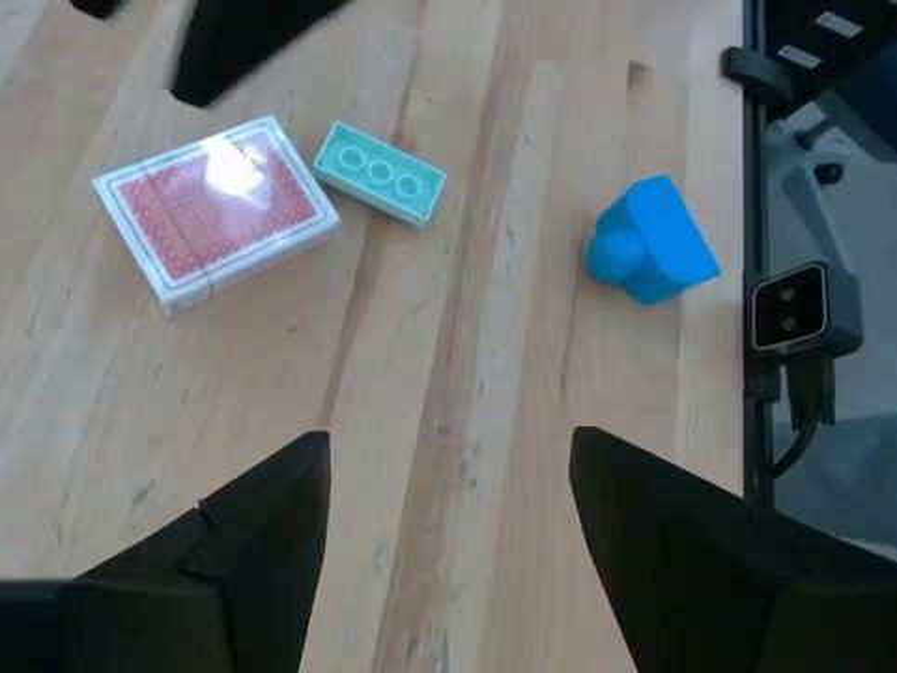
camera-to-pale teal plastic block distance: 30.6 cm
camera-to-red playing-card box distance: 27.3 cm
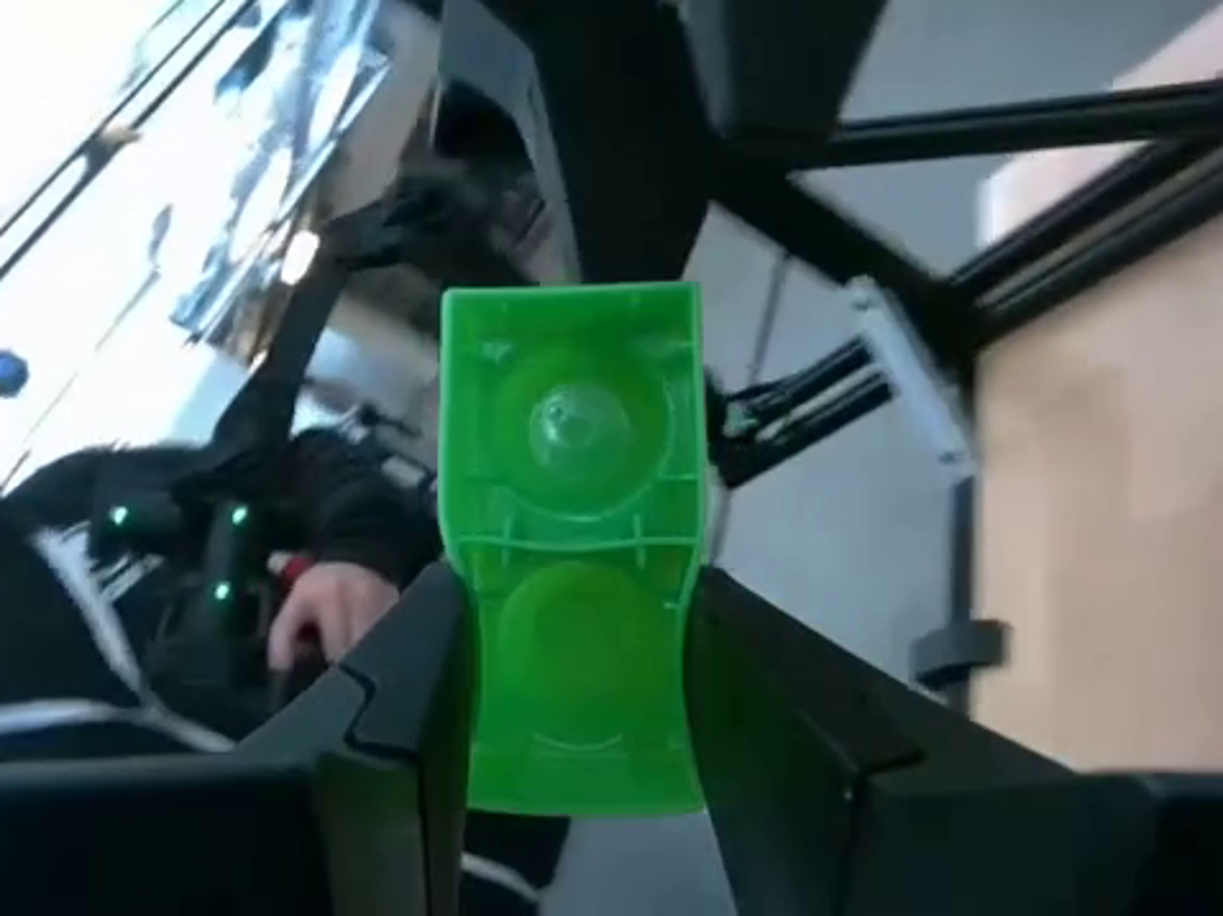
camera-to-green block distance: 10.0 cm
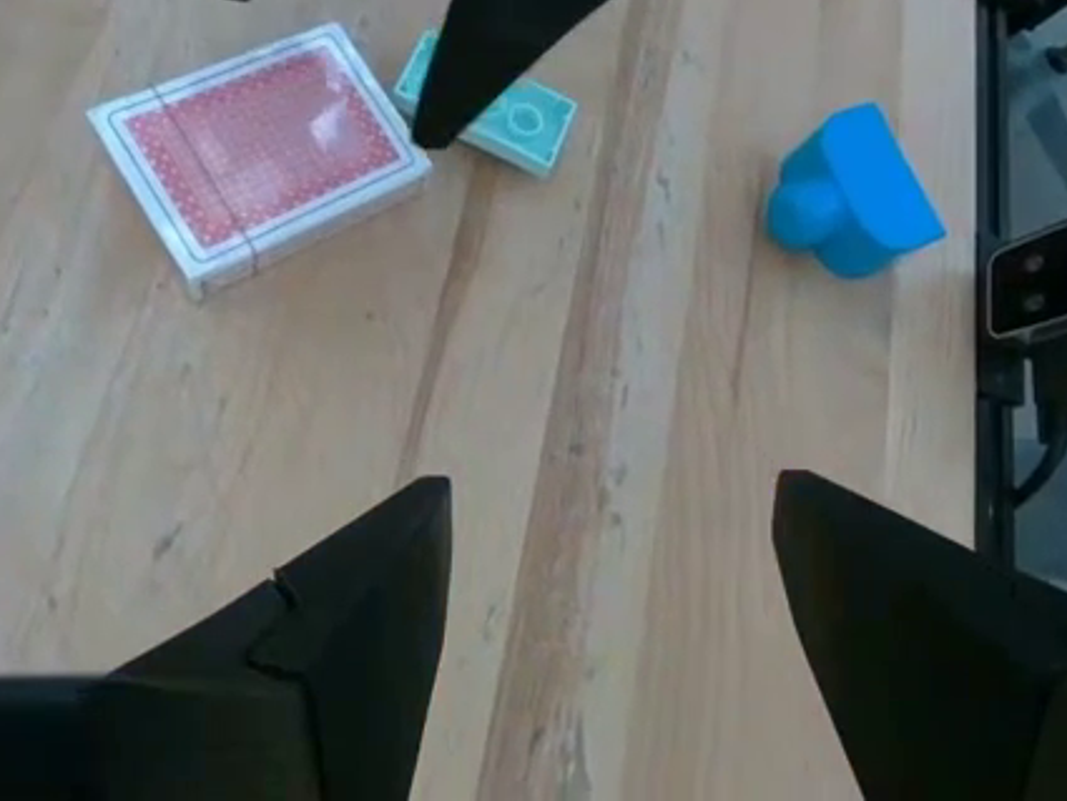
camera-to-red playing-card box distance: 26.6 cm
